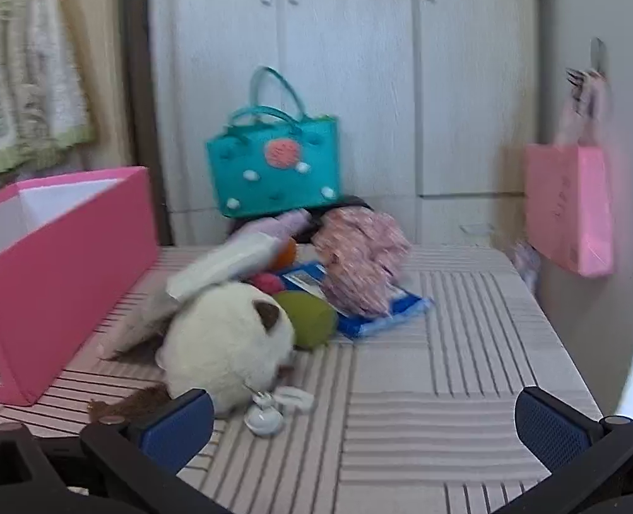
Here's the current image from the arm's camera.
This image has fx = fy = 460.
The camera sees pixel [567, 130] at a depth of 93.2 centimetres.
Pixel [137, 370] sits 32.7 centimetres from the camera.
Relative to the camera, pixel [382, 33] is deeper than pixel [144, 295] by 66.9 centimetres.
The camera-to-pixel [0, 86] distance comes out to 92.8 centimetres.
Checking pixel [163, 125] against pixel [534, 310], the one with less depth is pixel [534, 310].
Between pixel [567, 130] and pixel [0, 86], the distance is 136.1 centimetres.
